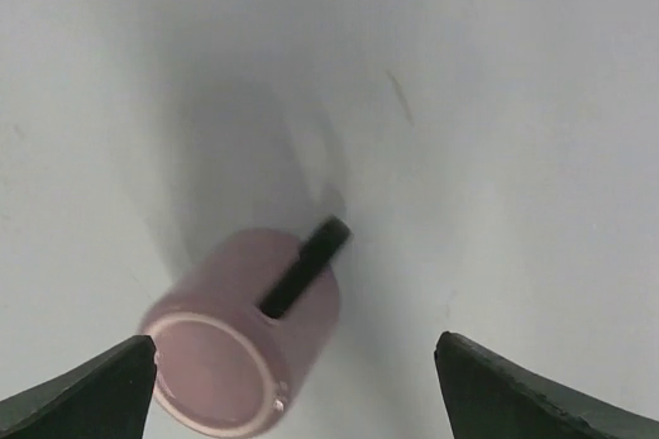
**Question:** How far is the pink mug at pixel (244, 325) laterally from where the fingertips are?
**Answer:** left by 0.023 m

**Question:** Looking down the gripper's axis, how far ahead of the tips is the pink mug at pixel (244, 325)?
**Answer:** 0.043 m

